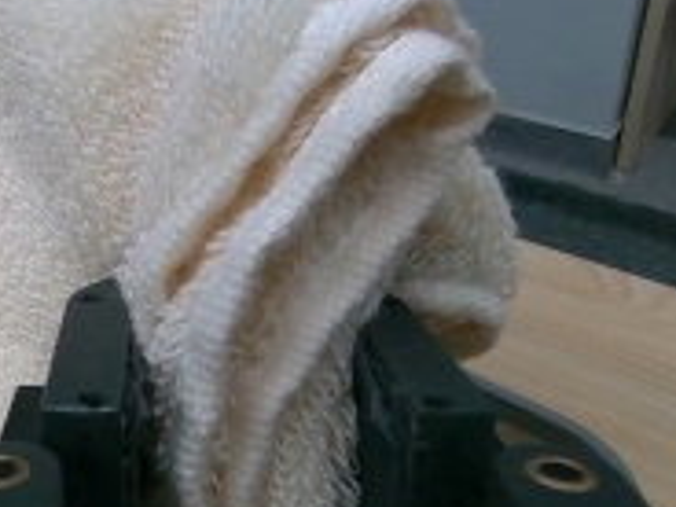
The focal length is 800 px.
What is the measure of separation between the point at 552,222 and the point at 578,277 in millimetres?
1027

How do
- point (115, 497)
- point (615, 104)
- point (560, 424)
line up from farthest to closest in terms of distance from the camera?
point (615, 104), point (560, 424), point (115, 497)

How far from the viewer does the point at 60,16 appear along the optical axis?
96 millimetres

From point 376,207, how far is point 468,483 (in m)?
0.03

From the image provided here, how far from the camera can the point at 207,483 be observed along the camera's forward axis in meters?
0.08

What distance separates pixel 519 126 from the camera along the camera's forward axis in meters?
1.53

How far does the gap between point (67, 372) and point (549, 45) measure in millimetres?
1430

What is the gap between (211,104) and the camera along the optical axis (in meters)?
0.09

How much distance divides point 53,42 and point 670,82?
1556 mm

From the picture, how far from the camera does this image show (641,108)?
4.689ft

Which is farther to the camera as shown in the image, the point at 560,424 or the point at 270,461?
the point at 560,424

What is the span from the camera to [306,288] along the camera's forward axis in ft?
0.28

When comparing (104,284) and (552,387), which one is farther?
(552,387)

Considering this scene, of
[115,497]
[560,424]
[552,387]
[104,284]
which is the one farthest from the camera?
[552,387]

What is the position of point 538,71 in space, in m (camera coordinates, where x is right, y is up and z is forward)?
(0.320, 0.301, 1.451)

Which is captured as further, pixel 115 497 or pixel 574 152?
pixel 574 152

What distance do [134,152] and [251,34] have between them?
1.9cm

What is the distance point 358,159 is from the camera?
8.8 centimetres

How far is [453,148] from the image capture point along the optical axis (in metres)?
0.09

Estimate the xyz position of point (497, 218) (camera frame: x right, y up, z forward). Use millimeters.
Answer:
(18, 4, 103)

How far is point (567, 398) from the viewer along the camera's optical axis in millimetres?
388

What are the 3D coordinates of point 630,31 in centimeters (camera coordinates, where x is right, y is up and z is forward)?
(42.8, 33.5, 135.1)
